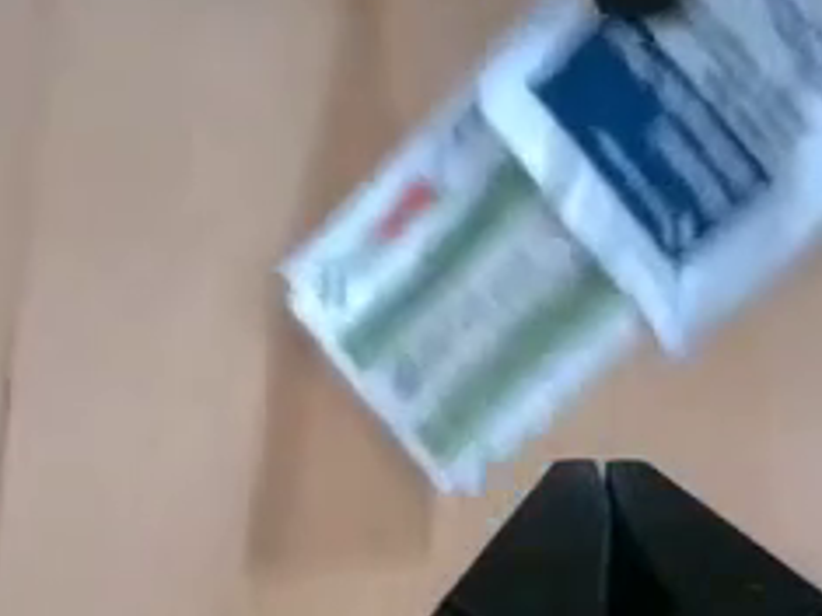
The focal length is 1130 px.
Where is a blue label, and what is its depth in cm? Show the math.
Pixel: (631, 103)
Edge pixels: (603, 174), (701, 94)
Apparent span = sqrt((701 - 603)**2 + (174 - 94)**2) = 127 px
Real span ~ 1.8 cm
Depth = focal length * real span / apparent span = 1130 * 1.8 / 127 = 16.0 cm
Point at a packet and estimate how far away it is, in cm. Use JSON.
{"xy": [708, 127], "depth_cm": 16.3}
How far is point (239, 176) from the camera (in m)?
0.199
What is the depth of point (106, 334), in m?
0.199
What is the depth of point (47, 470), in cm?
19.4
